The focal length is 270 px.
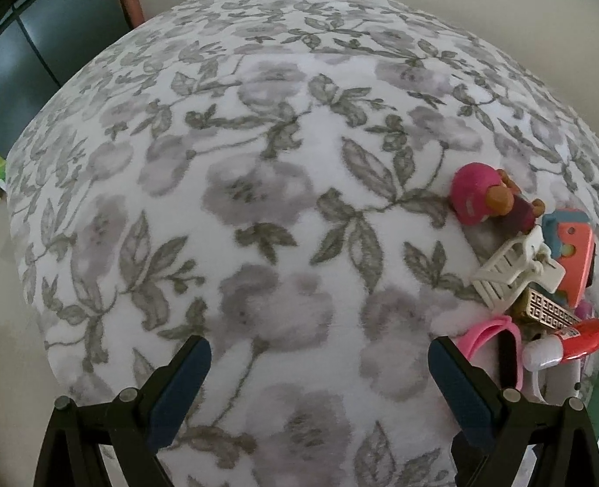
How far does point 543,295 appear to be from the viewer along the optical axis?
129 mm

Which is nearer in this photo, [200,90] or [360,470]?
[360,470]

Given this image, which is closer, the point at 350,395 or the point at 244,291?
the point at 350,395

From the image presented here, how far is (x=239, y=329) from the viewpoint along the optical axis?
0.462ft

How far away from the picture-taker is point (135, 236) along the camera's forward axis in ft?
0.545

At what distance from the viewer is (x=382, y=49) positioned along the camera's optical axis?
239 mm

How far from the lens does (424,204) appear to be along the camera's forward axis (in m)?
0.163

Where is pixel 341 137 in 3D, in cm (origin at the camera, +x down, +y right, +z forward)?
(-7.8, 3.0, 18.5)

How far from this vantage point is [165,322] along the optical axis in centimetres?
14.4

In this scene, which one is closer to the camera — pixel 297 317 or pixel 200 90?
pixel 297 317

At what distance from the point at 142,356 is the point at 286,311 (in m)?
0.099

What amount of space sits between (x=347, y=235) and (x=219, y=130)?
0.132 meters

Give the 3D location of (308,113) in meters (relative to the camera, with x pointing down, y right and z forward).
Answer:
(-0.104, 0.006, 0.196)

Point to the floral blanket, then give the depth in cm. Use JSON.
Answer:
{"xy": [275, 207], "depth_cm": 16.6}

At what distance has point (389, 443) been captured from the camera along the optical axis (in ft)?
0.368

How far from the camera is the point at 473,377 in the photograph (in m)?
0.068

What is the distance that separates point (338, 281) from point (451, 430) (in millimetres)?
117

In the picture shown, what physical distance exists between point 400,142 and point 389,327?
5.32 inches
